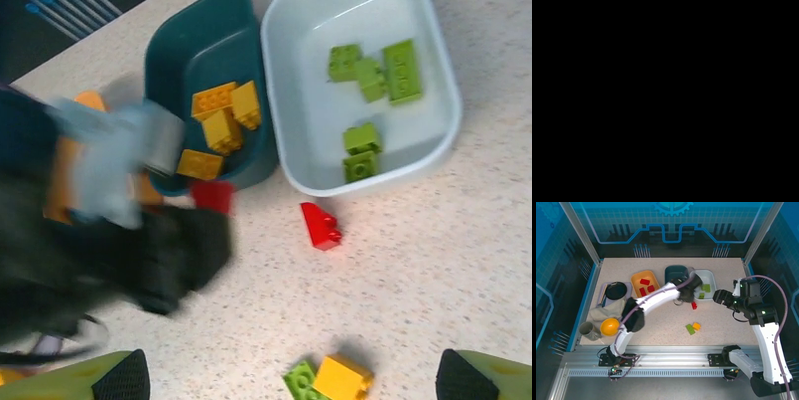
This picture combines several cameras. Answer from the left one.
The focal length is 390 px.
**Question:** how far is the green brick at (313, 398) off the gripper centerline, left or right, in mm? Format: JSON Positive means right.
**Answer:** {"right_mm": 23}

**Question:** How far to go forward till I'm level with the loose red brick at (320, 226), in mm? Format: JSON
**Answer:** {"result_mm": 270}

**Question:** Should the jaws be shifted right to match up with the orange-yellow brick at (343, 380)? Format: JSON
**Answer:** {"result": true}

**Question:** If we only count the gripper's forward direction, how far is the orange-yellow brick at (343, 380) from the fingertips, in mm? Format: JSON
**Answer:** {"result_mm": 177}

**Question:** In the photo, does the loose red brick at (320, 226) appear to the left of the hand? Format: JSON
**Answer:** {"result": false}

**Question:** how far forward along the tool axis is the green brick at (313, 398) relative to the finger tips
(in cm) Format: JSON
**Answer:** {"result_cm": 19.2}

